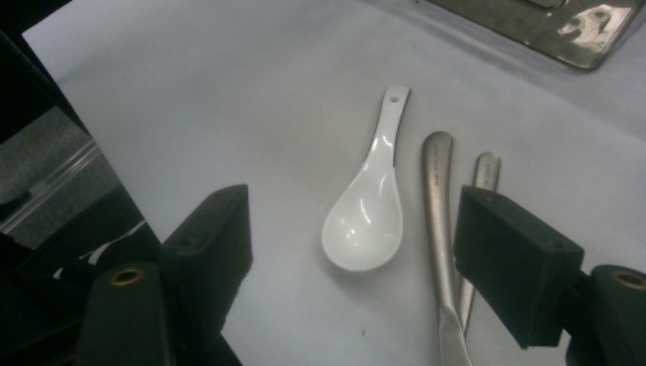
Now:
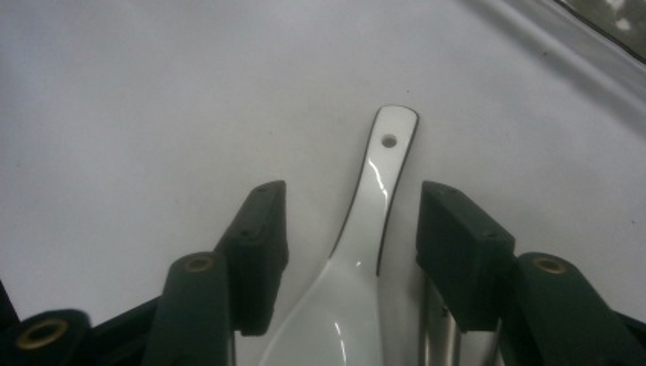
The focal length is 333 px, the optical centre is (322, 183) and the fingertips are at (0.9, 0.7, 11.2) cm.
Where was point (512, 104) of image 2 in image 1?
[466, 79]
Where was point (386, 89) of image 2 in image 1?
[389, 77]
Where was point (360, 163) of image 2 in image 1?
[377, 114]
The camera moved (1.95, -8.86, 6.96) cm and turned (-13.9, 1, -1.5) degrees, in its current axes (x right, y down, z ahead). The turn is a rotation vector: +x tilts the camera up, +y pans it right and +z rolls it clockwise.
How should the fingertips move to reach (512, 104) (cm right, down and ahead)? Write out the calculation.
Same point in image 1: (466, 79)
Lens distortion: small
Without the rotation = (466, 79) rotated by (13.9, -1, 1.5) degrees = (479, -13)
Shift in y = -13 − 104 = -117 px
Pixels from centre = -13 − 183 = -196 px
Depth = (focal length × move down − pixels from centre × move ahead) ÷ shift = (333 × (-8.86) − (-196) × 6.96) ÷ (-117) = (-2950.38 − (-1364.16)) ÷ (-117) = -1586.22 ÷ (-117) = 13.6 cm
Right of the camera = (x − centre x) × depth ÷ focal length = (512 − 322) × 13.6 ÷ 333 = 7.8 cm
Down from the camera = (y − centre y) × depth ÷ focal length = (104 − 183) × 13.6 ÷ 333 = -3.2 cm
Offset = (right, down, depth) − fingertips = (7.8, -3.2, 13.6) − (0.9, 0.7, 11.2) = (6.9, -3.9, 2.4) cm
Between the fingers? no
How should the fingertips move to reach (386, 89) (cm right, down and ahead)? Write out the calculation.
Same point in image 1: (389, 77)
Lens distortion: small
Without the rotation = (389, 77) rotated by (13.9, -1, 1.5) degrees = (395, -19)
Shift in y = -19 − 89 = -108 px
Pixels from centre = -19 − 183 = -202 px
Depth = (focal length × move down − pixels from centre × move ahead) ÷ shift = (333 × (-8.86) − (-202) × 6.96) ÷ (-108) = (-2950.38 − (-1405.92)) ÷ (-108) = -1544.46 ÷ (-108) = 14.3 cm
Right of the camera = (x − centre x) × depth ÷ focal length = (386 − 322) × 14.3 ÷ 333 = 2.7 cm
Down from the camera = (y − centre y) × depth ÷ focal length = (89 − 183) × 14.3 ÷ 333 = -4.0 cm
Offset = (right, down, depth) − fingertips = (2.7, -4.0, 14.3) − (0.9, 0.7, 11.2) = (1.8, -4.7, 3.1) cm
Between the fingers? no
